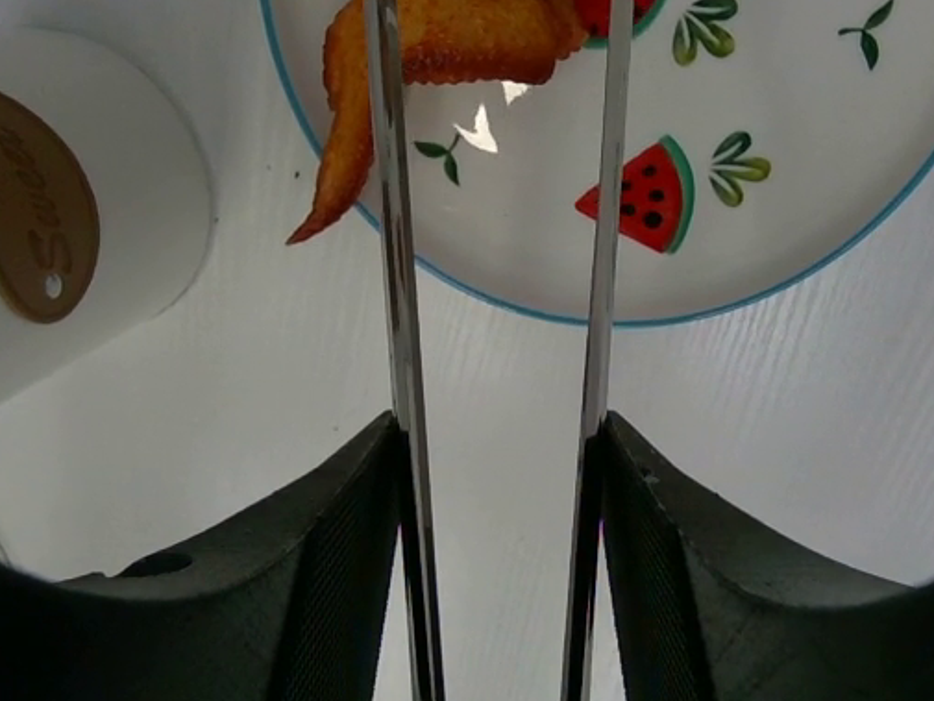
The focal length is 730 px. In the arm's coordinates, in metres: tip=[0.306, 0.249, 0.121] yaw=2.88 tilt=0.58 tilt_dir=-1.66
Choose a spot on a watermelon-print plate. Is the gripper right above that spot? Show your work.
Watermelon-print plate: pixel (822, 15)
Spot straight below the gripper: (531, 309)
Offset right in the image ≈ 0.082 m
Offset up in the image ≈ 0.088 m
Image right, in the arm's axes = (cos(yaw), sin(yaw)) = (cos(2.88), sin(2.88)) = (-0.966, 0.259)
Image up, in the arm's axes = (-sin(yaw), cos(yaw)) = (-0.259, -0.966)
Move = offset right × image right + offset up × image up = 0.082 × (-0.966, 0.259) + 0.088 × (-0.259, -0.966) = (-0.102, -0.064) m
Goal = tip + move = (0.306, 0.249) + (-0.102, -0.064) = (0.204, 0.185) m
Distance to move = √((-0.102)² + (-0.064)²) = 0.120 m
Lined up (within 0.02 m)? 0.120 ≥ 0.02, so no
